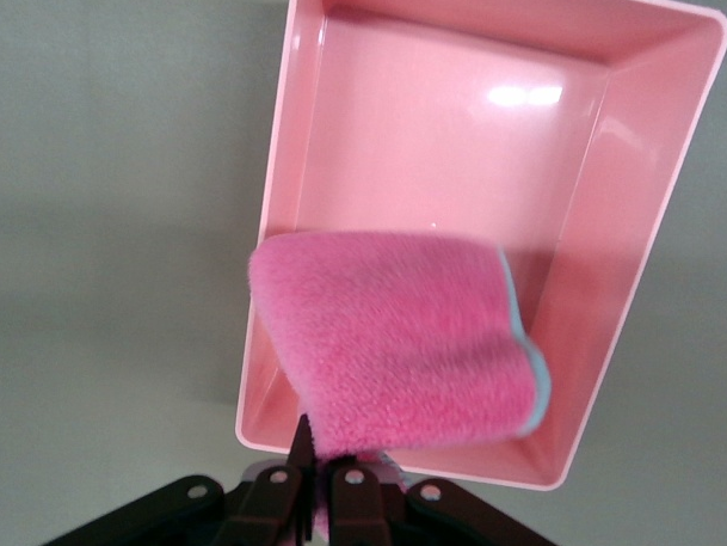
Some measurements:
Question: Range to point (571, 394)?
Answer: 13.4 in

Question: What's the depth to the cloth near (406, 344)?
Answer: 5.7 in

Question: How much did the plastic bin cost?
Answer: Can't tell from the photo

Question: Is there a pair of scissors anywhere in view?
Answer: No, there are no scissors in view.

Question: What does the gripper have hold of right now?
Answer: A fuzzy pink cloth with light blue edging

